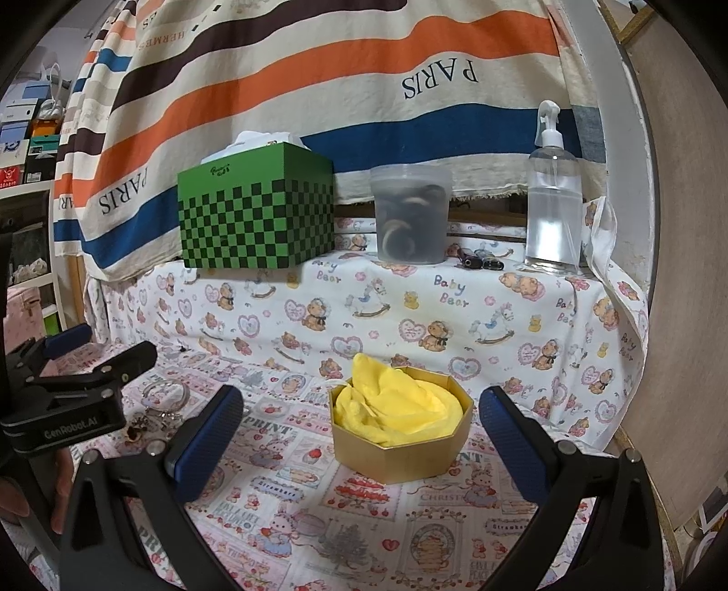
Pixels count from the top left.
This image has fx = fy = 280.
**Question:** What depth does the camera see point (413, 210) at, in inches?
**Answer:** About 10.3in.

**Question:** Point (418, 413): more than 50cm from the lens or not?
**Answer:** No.

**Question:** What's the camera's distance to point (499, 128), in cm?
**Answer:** About 25.2cm.

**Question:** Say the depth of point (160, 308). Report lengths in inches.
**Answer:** About 15.3in.

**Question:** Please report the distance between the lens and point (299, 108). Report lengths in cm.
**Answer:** About 31.1cm.

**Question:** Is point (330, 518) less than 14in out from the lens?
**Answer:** Yes.

